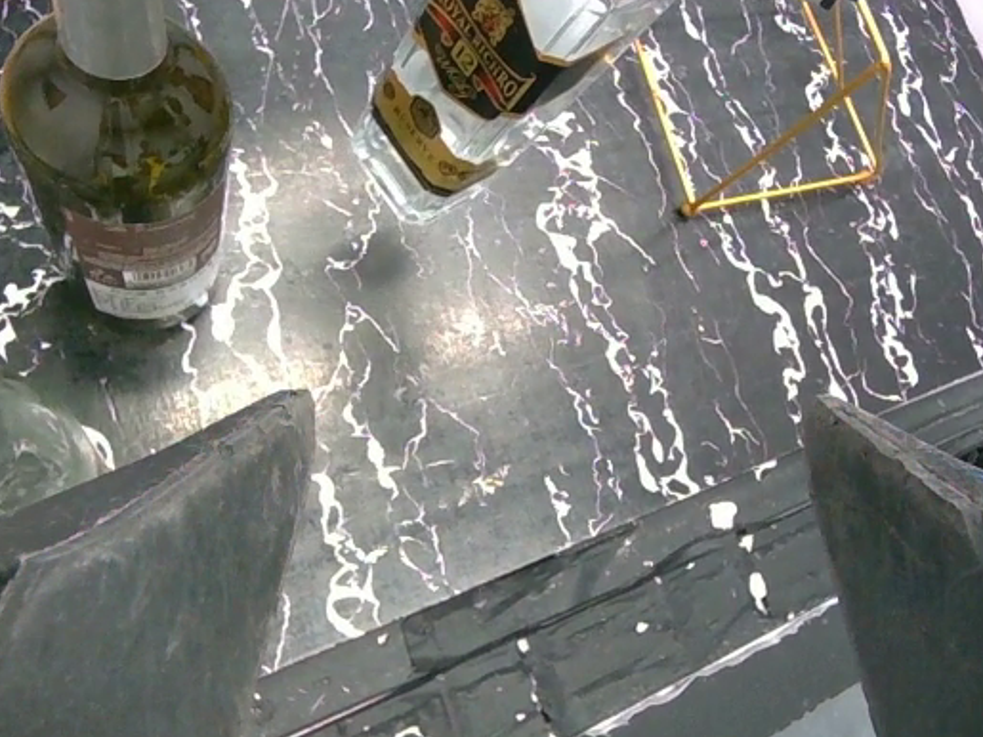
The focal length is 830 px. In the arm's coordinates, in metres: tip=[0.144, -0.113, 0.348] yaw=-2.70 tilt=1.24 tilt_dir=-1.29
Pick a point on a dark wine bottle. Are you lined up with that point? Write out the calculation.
Dark wine bottle: pixel (115, 96)
Spot straight below the gripper: (301, 536)
Offset right in the picture ~ -0.097 m
Offset up in the picture ~ 0.118 m
Picture right, in the arm's axes = (cos(yaw), sin(yaw)) = (cos(-2.70), sin(-2.70)) = (-0.904, -0.427)
Picture up, in the arm's axes = (-sin(yaw), cos(yaw)) = (0.427, -0.904)
Move = offset right * picture right + offset up * picture up = -0.097 * (-0.904, -0.427) + 0.118 * (0.427, -0.904) = (0.138, -0.065) m
Goal = tip + move = (0.144, -0.113) + (0.138, -0.065) = (0.282, -0.178) m
Distance to move = sqrt(0.138**2 + (-0.065)**2) = 0.153 m
Lined up (within 0.02 m)? 0.153 >= 0.02, so no
